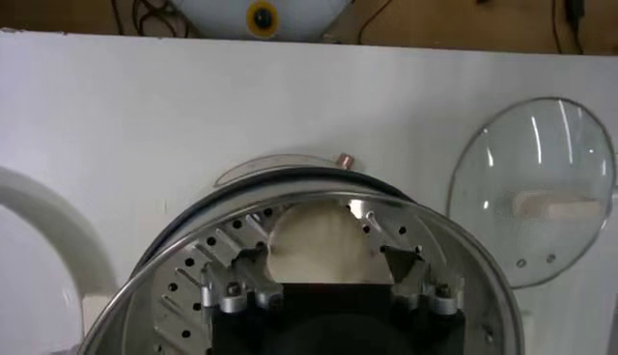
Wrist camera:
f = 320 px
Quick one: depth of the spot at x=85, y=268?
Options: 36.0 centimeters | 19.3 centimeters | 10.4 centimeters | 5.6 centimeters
36.0 centimeters
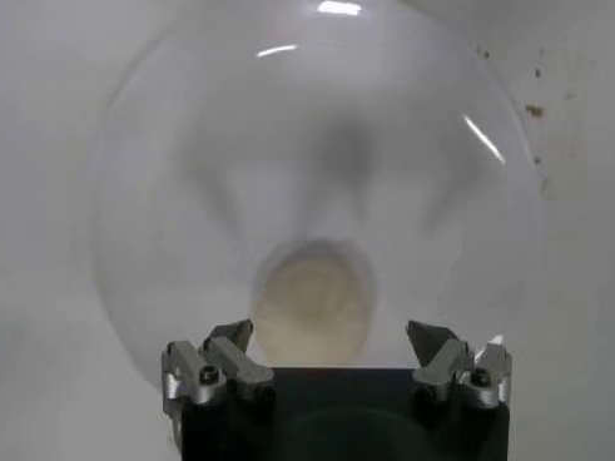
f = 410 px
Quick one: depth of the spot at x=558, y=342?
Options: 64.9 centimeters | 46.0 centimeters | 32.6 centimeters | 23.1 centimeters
32.6 centimeters
